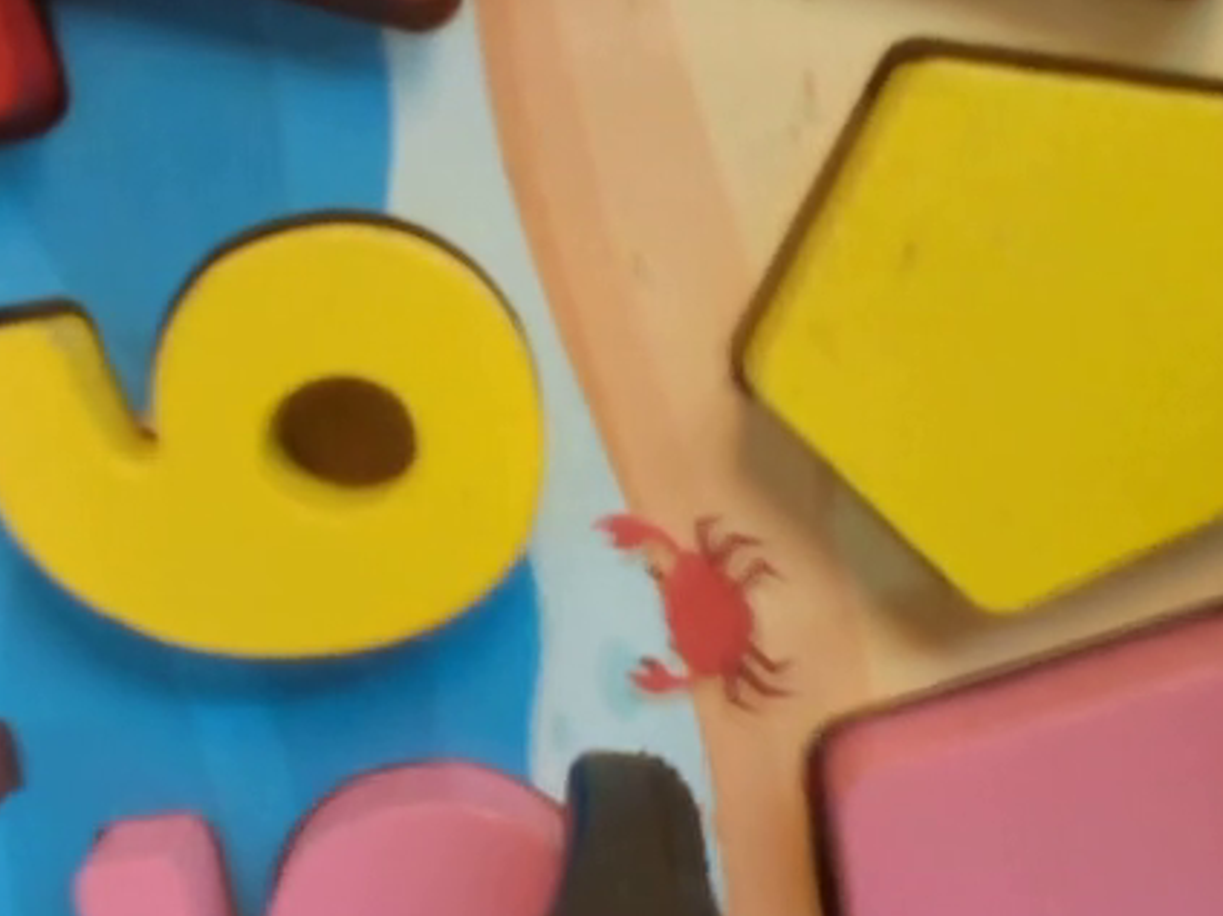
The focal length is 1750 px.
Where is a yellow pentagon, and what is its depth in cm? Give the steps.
Position in the image: (1036, 316)
Endpoints: (996, 612), (1072, 62)
Size in pixels = √((1072 − 996)² + (612 − 62)²) = 555 px
True size ≈ 3.5 cm
Distance = focal length × true size ÷ size in pixels = 1750 × 3.5 ÷ 555 = 11.0 cm
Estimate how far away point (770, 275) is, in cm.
11.7
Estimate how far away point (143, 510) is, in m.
0.117
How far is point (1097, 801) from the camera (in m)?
0.116
